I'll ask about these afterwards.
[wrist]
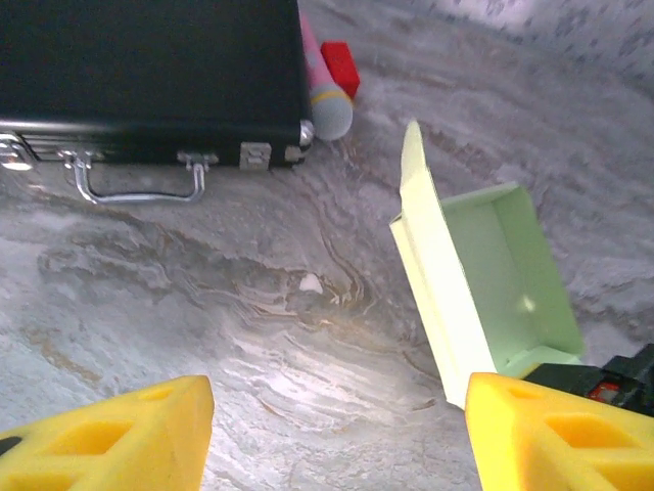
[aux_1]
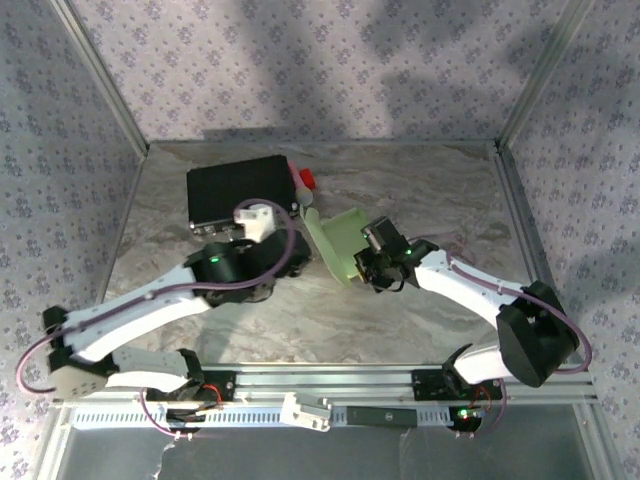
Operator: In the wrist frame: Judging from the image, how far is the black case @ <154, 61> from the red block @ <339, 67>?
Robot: ~19.3cm
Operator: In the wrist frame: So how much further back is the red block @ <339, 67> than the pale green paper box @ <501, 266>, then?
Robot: ~9.5cm
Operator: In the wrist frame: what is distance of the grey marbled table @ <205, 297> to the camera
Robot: ~34.6cm
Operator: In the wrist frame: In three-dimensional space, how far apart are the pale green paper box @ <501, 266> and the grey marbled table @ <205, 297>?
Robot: ~25.7cm
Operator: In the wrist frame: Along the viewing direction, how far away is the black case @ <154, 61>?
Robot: ~34.4cm
